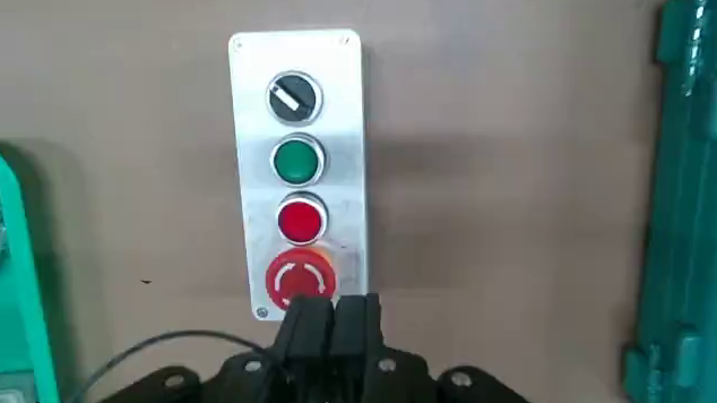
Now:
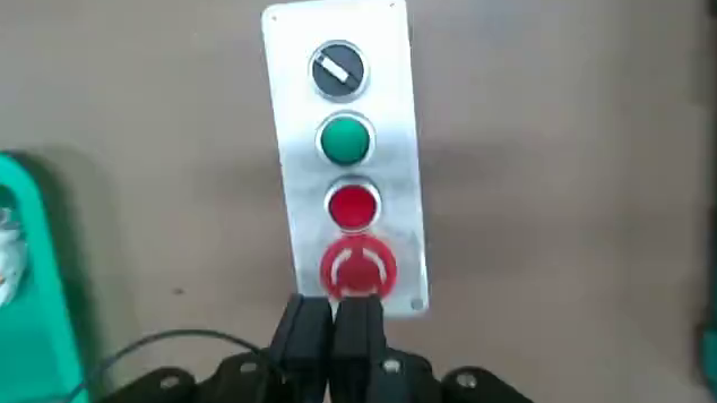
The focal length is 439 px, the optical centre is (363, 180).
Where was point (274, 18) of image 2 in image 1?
[239, 45]
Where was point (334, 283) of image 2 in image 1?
[276, 292]
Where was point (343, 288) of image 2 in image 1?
[284, 296]
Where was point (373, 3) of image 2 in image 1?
[330, 38]
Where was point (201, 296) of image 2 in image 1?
[167, 286]
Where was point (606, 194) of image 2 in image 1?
[548, 220]
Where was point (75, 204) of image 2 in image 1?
[52, 193]
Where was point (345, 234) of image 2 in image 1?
[291, 246]
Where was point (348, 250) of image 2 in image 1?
[292, 262]
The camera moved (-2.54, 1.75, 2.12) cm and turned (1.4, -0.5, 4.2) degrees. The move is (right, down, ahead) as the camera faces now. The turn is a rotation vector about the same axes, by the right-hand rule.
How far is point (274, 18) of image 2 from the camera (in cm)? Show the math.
In image 1: (239, 45)
Lens distortion: small
With the camera's turn undone = (239, 45) rotated by (-1.4, 0.5, -4.2) degrees = (235, 66)
Shift in y = 66 - 18 = 48 px
Pixels from centre = 66 - 180 = -114 px
Depth = (focal length * move down - pixels from centre * move ahead) / shift = (439 * 1.75 - (-114) * 2.12) / 48 = (768.25 - (-241.68)) / 48 = 1009.93 / 48 = 21.0 cm
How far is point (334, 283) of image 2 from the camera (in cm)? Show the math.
In image 1: (276, 292)
Lens distortion: small
With the camera's turn undone = (276, 292) rotated by (-1.4, 0.5, -4.2) degrees = (288, 309)
Shift in x = 288 - 334 = -46 px
Pixels from centre = 288 - 363 = -75 px
Depth = (focal length * move right - pixels from centre * move ahead) / shift = (439 * (-2.54) - (-75) * 2.12) / (-46) = (-1115.06 - (-159)) / (-46) = -956.06 / (-46) = 20.8 cm
